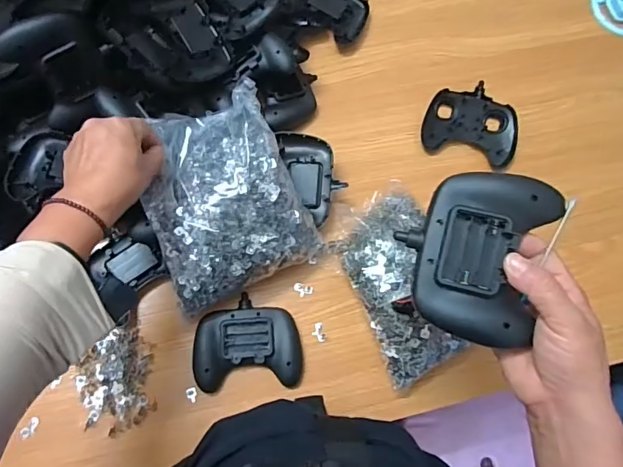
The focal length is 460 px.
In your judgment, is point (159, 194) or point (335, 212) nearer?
point (159, 194)

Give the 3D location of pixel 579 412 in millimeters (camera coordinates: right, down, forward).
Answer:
(172, 116, 306)

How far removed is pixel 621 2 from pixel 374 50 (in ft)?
1.213

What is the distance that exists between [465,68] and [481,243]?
39.8 cm

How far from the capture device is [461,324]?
33.1cm

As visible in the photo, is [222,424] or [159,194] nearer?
[222,424]

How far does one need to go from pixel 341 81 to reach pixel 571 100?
0.977 feet

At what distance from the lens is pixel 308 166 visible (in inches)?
22.65

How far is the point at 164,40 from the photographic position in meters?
0.539

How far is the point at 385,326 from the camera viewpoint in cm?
52.2

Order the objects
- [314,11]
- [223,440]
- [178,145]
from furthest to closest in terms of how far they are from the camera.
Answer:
[314,11]
[178,145]
[223,440]

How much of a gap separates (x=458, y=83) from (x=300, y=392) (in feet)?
1.509

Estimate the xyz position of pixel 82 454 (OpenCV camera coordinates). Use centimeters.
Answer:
(-26.0, 25.1, 50.1)

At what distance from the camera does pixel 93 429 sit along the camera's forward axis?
508 mm

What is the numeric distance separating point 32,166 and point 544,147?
0.640 m

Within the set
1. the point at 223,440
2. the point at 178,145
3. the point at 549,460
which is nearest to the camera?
the point at 549,460

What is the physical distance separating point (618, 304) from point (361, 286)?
338mm

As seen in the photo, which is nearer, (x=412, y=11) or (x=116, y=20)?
(x=116, y=20)

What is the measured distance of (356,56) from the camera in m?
0.655

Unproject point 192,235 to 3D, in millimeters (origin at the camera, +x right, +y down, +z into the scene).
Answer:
(-126, 2, 471)

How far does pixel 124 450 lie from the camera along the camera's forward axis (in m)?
0.504

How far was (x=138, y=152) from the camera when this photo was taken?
15.44 inches

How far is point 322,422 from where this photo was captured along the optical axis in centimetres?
38.5
